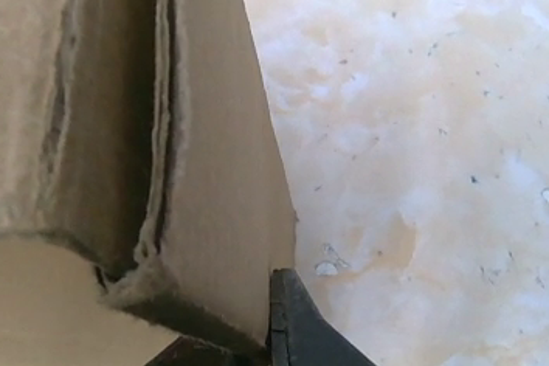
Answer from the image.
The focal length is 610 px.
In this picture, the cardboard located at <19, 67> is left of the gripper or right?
left
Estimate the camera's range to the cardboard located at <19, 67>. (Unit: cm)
roughly 5.2cm
